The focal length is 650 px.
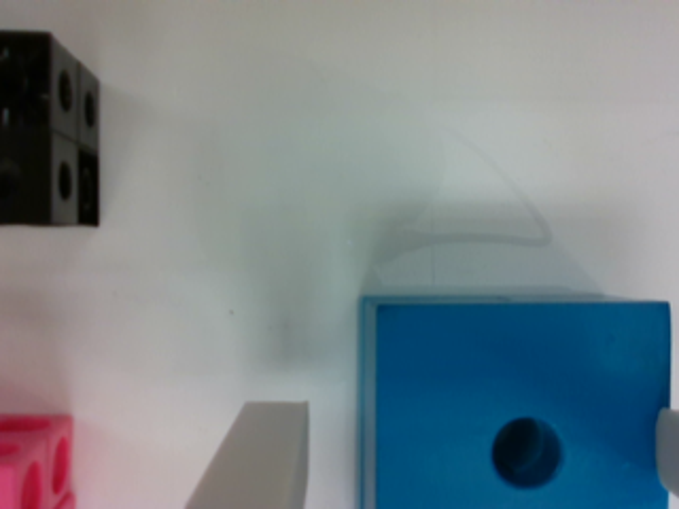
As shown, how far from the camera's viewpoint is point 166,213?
0.549ft

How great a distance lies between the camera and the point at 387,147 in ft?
0.568

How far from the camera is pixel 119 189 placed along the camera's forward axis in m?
0.166

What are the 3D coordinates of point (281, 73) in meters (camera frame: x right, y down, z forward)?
(-0.016, -0.047, 0.170)

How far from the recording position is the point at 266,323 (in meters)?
0.171

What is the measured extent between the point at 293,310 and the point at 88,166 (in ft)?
0.202

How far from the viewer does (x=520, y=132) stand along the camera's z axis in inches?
6.96

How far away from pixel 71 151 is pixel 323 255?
0.066 meters

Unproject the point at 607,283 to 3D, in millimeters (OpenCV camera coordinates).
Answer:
(73, 8, 180)

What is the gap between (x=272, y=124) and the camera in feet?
0.557

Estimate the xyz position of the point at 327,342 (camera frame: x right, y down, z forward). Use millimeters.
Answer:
(-4, 24, 172)

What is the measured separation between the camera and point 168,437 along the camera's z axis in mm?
168

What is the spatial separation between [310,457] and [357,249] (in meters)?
0.056

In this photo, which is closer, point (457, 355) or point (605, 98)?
point (457, 355)

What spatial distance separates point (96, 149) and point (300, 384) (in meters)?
0.079

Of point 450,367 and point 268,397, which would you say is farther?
point 268,397

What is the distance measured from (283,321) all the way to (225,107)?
58 mm

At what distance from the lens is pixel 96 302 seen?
16.6cm

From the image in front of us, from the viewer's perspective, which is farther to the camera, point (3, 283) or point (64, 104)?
point (3, 283)

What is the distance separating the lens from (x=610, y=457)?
152 millimetres

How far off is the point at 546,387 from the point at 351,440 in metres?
0.054
